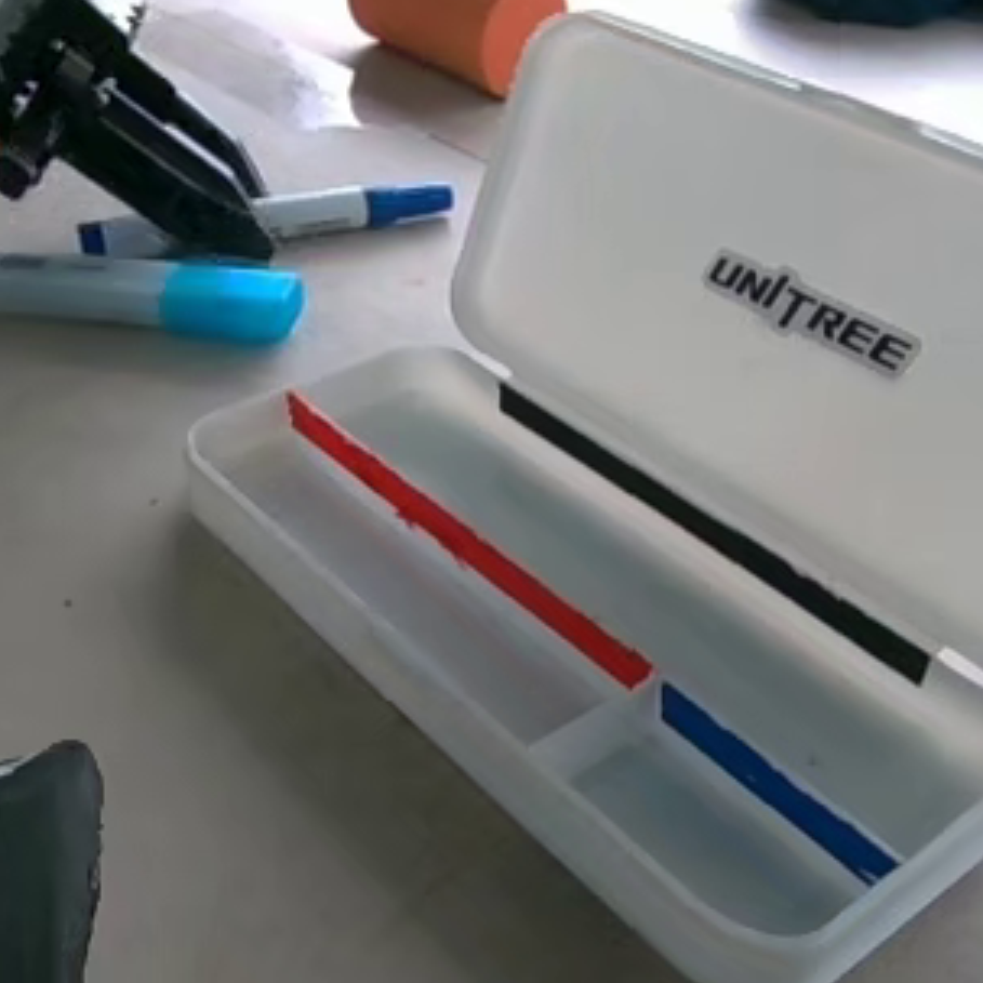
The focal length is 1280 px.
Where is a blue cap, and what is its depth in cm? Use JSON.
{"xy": [241, 306], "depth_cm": 36.8}
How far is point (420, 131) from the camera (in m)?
0.493
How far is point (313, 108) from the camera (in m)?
0.508
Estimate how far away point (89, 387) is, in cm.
36.1
